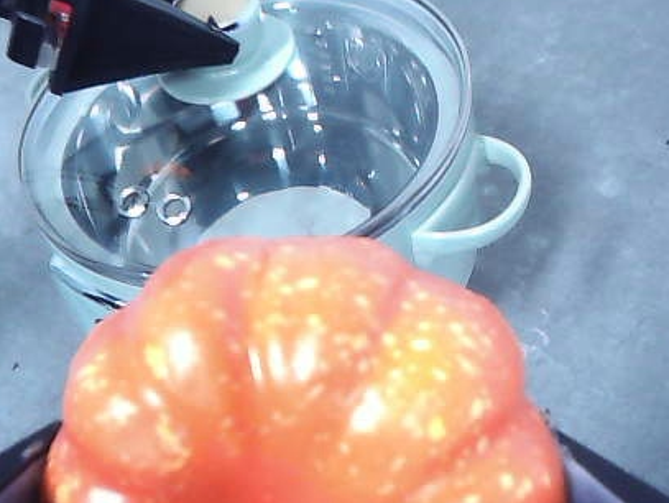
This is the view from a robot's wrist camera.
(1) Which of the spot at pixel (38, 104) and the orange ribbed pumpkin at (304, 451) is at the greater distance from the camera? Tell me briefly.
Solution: Looks like the spot at pixel (38, 104).
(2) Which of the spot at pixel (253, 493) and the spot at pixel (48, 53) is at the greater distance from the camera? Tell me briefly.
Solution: Looks like the spot at pixel (48, 53).
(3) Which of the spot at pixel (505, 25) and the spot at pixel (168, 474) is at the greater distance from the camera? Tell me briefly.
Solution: Looks like the spot at pixel (505, 25).
